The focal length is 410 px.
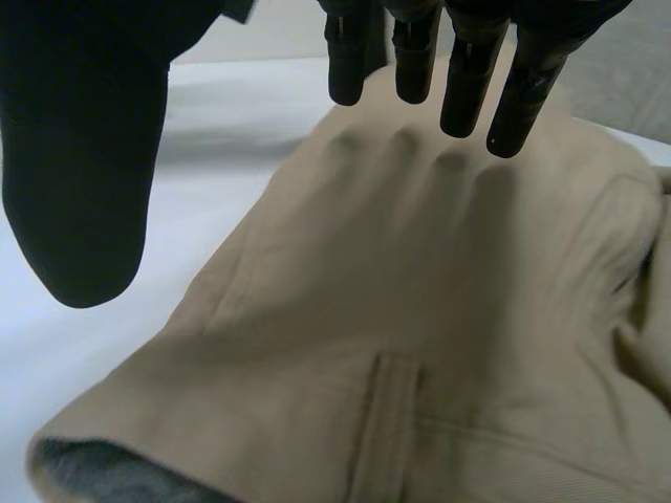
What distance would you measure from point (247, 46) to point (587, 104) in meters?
0.569

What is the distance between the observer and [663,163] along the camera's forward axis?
51.6 centimetres

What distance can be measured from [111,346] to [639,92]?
2.399 feet

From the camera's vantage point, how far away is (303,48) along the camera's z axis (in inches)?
31.62

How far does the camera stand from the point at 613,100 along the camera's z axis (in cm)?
61.6

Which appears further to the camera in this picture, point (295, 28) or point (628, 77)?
point (295, 28)

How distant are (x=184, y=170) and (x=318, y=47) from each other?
529 millimetres

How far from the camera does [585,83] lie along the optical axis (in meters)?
0.635

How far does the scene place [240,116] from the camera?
0.541 metres

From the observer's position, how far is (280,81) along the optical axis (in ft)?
2.180

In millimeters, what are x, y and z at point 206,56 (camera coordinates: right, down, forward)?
(-207, -317, 676)

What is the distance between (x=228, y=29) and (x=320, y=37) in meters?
0.212

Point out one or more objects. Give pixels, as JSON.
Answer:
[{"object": "flat cloth", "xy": [419, 313]}]

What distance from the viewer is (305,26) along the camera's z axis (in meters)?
0.785

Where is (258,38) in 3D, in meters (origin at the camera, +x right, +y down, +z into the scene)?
(-0.130, -0.372, 0.728)

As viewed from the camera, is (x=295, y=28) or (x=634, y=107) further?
(x=295, y=28)

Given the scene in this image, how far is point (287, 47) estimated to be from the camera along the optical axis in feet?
2.551
